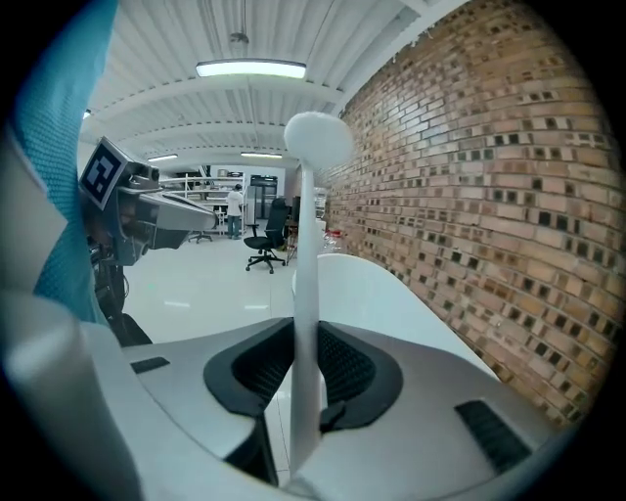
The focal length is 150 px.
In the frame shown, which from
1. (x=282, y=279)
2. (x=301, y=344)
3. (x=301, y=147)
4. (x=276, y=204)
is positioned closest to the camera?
(x=301, y=344)

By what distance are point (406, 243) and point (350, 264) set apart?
0.410 m

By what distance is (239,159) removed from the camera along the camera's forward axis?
420.3 centimetres

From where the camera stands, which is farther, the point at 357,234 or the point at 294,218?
the point at 294,218

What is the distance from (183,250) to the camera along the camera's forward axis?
2722 millimetres

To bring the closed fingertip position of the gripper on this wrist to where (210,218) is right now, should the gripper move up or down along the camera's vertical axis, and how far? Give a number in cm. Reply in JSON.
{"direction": "up", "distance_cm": 9.0}

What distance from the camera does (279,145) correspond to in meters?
3.930

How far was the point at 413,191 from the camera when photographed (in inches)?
30.70

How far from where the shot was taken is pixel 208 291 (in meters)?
1.564

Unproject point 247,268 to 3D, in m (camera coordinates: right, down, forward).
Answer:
(-0.981, 0.363, 2.226)

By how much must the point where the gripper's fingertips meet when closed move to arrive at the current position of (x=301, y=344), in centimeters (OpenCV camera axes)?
(0.1, 2.1, -0.9)

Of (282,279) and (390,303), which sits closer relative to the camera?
(390,303)

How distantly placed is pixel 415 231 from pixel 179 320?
2.037 m

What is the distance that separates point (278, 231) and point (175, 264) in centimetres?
193.6

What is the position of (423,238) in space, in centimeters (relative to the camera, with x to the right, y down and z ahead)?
(65.1, -4.3, 72.9)

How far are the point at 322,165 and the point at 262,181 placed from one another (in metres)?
5.040

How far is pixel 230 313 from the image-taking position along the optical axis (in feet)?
4.199

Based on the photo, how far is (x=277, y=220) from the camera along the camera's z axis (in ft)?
7.719

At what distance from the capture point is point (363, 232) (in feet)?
4.319

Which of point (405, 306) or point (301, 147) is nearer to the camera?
point (301, 147)

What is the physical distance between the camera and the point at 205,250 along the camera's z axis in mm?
2918

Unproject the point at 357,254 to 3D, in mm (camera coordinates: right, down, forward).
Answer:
(469, 90, 1414)

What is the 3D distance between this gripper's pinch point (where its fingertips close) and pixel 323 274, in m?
0.882

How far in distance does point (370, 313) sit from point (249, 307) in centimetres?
117.4

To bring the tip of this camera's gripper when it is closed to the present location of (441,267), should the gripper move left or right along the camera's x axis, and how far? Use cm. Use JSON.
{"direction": "right", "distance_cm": 68.9}

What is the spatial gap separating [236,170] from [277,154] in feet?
5.495

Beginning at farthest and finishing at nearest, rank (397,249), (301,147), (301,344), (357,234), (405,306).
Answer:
(357,234)
(397,249)
(405,306)
(301,147)
(301,344)
